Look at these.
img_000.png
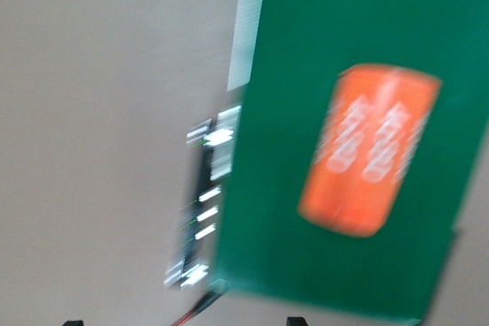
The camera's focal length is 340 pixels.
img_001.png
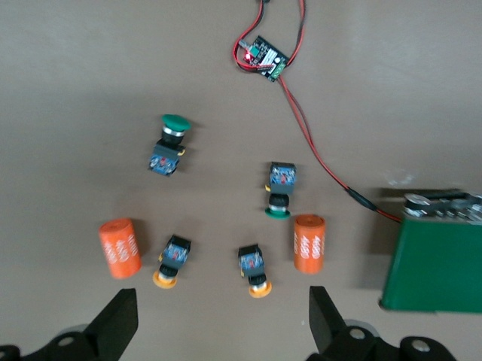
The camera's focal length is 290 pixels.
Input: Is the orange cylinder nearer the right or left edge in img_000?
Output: right
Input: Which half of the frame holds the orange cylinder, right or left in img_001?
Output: left
